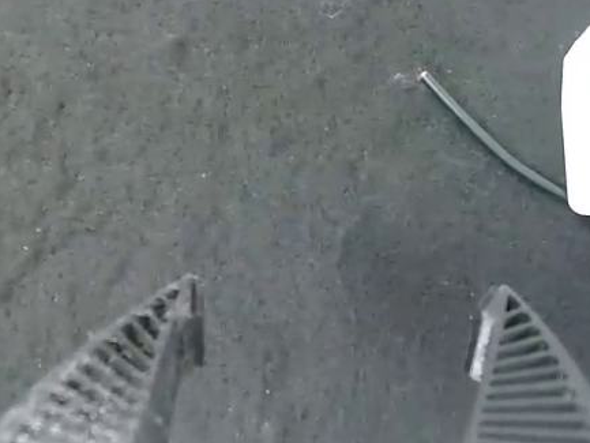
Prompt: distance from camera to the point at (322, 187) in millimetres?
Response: 183 mm

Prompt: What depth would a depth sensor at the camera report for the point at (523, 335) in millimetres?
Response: 118 mm

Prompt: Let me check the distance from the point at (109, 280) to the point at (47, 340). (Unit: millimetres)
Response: 25 mm

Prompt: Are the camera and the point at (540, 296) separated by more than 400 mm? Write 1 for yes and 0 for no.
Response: 0

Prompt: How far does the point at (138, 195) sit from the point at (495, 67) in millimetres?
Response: 113 mm

